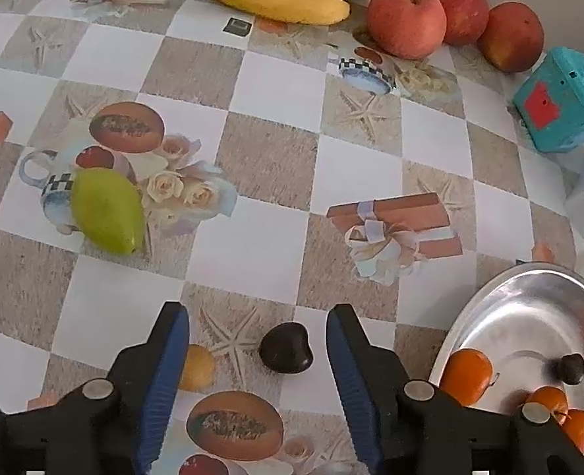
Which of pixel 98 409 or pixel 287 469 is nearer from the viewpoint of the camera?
pixel 98 409

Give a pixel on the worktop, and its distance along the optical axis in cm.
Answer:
[266, 138], 27.0 cm

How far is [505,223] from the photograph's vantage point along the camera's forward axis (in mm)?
298

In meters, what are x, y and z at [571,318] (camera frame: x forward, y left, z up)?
(0.273, -0.233, -0.071)

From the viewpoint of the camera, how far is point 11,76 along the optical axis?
0.779ft

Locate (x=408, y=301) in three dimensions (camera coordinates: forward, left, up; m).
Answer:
(0.256, -0.077, -0.042)

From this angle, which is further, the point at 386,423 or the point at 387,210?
the point at 387,210

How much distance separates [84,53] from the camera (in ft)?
0.848

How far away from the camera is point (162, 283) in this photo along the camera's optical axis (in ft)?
0.730

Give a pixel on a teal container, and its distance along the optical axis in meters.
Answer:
(565, 97), 0.291 meters

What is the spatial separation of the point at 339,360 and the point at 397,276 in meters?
0.163

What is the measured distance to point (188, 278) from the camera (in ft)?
0.747

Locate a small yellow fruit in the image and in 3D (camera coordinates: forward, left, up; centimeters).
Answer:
[197, 367], at (19.3, 4.6, -6.6)

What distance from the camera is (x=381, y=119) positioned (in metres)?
0.301

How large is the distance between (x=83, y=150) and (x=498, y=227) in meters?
0.312

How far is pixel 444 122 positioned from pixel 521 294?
0.508 ft

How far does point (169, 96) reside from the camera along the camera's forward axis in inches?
10.37

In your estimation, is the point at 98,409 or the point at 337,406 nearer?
the point at 98,409

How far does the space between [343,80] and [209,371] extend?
0.237m

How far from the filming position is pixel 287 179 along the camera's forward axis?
26.4 centimetres

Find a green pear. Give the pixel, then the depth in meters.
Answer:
(107,210), 0.196 meters
